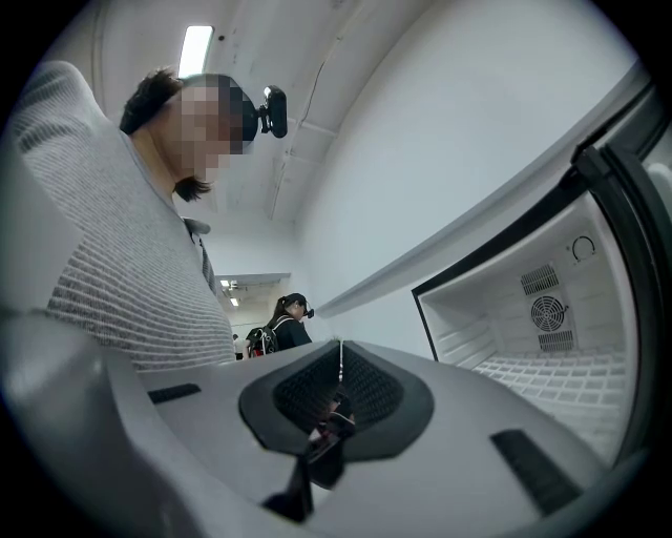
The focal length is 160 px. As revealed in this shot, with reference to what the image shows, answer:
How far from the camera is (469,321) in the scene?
34.1cm

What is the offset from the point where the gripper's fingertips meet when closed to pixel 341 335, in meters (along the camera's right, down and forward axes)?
(0.038, 0.784, 1.682)

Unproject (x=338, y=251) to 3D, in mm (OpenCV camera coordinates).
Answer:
(-5, -133, 1557)

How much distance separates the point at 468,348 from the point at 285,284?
2838mm

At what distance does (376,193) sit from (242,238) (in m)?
2.190

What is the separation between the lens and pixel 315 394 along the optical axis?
76mm

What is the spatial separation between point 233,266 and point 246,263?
0.627ft

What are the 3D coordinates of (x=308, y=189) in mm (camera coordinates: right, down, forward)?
(-464, -1131, 2224)

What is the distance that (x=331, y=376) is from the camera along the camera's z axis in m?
0.094

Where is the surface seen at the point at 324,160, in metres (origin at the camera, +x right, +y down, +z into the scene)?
(-0.177, -1.303, 1.759)

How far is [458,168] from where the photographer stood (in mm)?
595

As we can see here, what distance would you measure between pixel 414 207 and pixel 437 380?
3.133ft

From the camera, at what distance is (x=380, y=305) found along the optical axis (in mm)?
1271

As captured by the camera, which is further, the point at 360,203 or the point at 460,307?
the point at 360,203

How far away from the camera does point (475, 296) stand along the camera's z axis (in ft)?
1.189

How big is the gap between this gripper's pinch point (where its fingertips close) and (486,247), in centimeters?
22.9

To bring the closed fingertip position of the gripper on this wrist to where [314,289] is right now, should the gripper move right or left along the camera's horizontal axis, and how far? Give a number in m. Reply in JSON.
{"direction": "left", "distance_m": 0.327}

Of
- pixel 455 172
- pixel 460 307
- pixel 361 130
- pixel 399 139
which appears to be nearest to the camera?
pixel 460 307

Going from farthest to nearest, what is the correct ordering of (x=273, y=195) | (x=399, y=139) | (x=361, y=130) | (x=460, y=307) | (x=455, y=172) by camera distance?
(x=273, y=195) > (x=361, y=130) > (x=399, y=139) > (x=455, y=172) > (x=460, y=307)

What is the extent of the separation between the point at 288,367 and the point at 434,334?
390mm

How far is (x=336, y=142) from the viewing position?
1.519 m

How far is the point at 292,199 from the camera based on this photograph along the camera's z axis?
2.328 m

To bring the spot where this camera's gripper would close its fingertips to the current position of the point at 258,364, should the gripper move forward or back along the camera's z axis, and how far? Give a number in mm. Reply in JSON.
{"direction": "back", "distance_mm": 37}

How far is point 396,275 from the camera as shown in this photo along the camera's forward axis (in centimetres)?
113.2

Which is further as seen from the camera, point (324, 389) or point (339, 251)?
point (339, 251)

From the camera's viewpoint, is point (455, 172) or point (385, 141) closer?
point (455, 172)

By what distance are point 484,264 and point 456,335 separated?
25.4 cm
